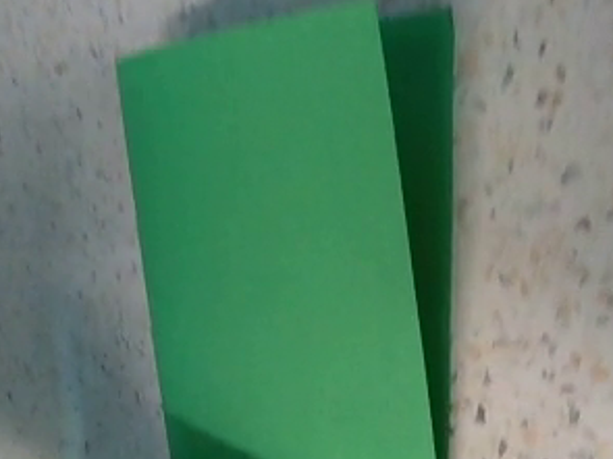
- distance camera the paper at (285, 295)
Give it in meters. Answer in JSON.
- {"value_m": 0.175}
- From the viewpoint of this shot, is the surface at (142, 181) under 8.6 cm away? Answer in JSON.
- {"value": false}
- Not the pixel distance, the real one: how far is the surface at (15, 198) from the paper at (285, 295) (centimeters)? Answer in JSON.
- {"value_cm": 17.6}
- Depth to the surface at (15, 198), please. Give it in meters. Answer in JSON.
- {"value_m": 0.314}
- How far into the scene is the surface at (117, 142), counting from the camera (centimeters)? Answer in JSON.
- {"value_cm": 24.7}
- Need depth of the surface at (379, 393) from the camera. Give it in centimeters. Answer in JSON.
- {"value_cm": 15.7}
